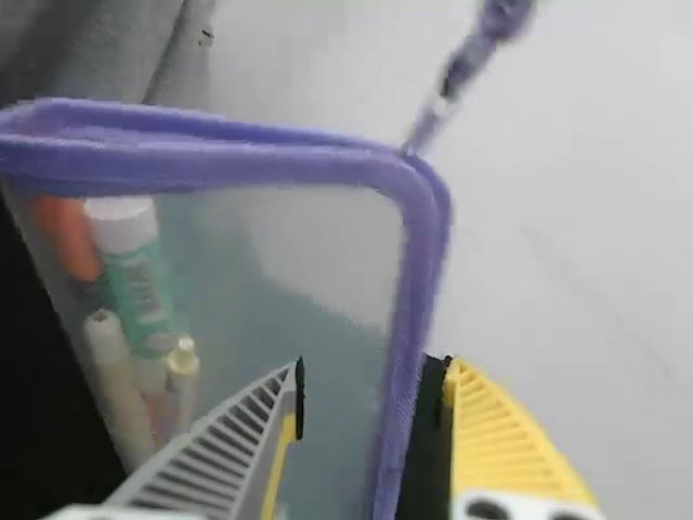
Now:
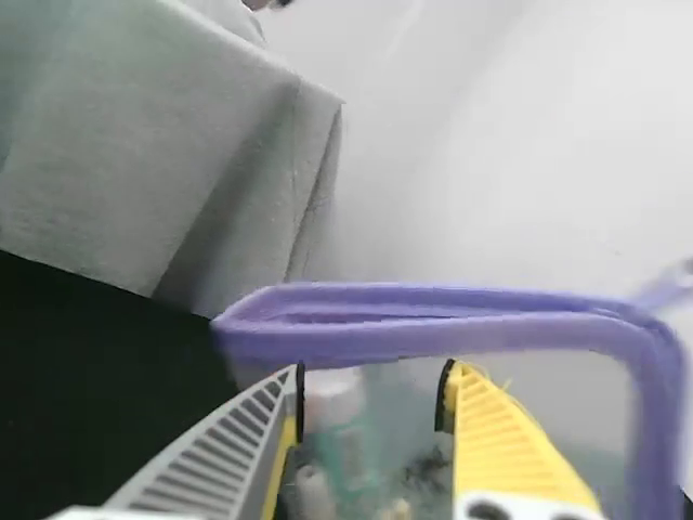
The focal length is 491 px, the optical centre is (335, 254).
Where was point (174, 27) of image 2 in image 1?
out of view
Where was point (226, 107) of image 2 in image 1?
out of view
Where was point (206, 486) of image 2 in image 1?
on the gripper
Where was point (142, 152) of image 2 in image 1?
out of view
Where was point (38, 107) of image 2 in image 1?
out of view
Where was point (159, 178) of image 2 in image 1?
out of view
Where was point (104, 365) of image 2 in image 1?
out of view
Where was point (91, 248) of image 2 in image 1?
out of view
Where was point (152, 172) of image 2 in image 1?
out of view
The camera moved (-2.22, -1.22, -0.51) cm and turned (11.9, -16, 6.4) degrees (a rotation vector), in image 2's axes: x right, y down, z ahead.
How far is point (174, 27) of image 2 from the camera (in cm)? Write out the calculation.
Match in image 1: out of view, so can't triangulate
Depth ~ 40.9 cm
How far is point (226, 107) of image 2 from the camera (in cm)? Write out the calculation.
Match in image 1: out of view, so can't triangulate
Depth ~ 45.9 cm
